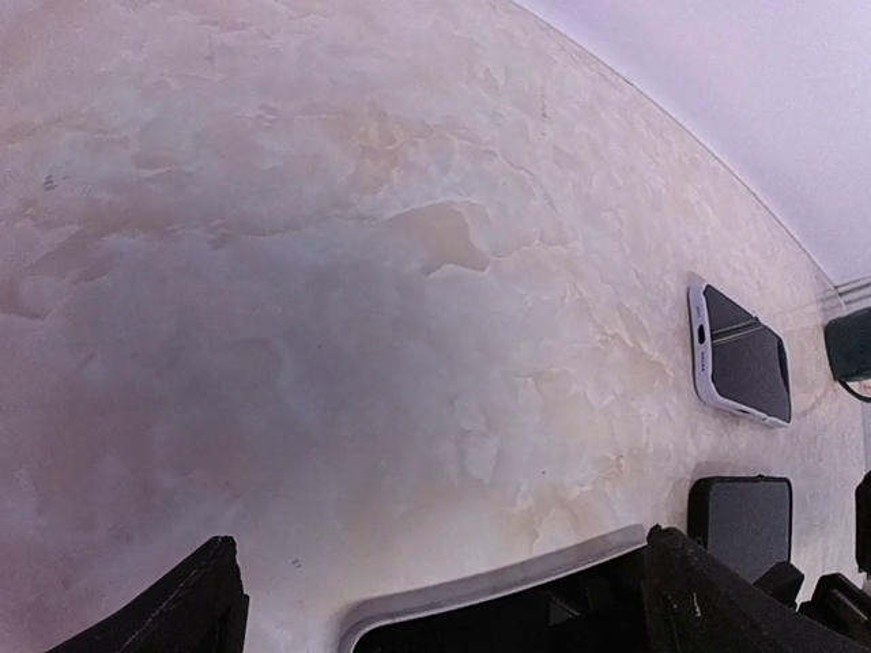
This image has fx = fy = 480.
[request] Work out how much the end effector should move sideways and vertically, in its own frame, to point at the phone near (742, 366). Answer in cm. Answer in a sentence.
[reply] The alignment correction needed for the phone near (742, 366) in the gripper frame is 19.2 cm to the right and 5.0 cm down.
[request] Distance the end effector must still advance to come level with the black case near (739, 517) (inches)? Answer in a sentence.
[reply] The approach depth from the fingertips to the black case near (739, 517) is about 3.6 in.
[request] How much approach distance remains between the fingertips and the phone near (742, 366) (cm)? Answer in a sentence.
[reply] The fingertips would come level with the phone near (742, 366) after a forward move of 16.0 cm.
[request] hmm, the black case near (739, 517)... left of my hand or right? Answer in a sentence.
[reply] To reach the black case near (739, 517), the hand has to go right.
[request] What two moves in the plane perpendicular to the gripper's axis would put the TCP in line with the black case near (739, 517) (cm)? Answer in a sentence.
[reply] The in-plane displacement from the gripper axis to the black case near (739, 517) amounts to 17.5 cm to the right and 11.2 cm down.
